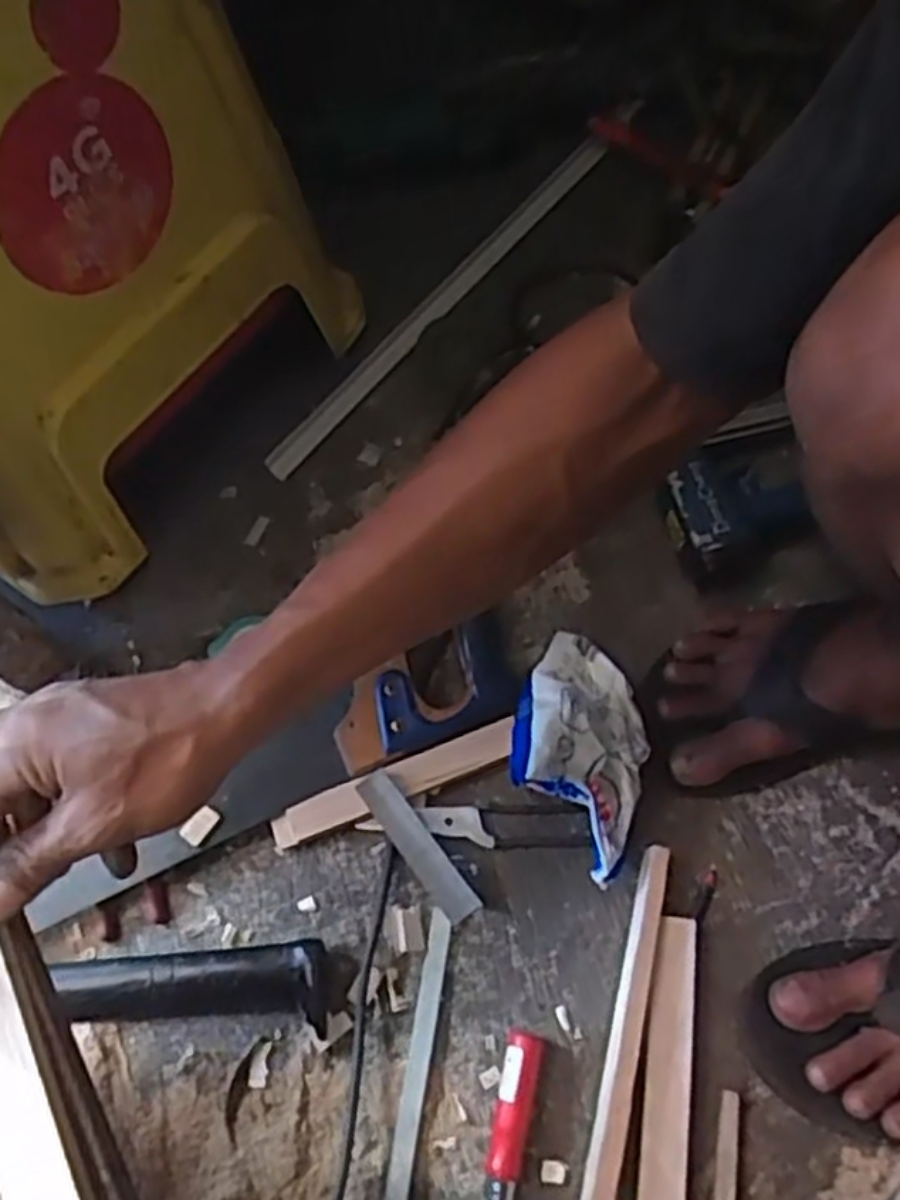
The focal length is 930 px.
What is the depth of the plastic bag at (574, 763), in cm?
62.9
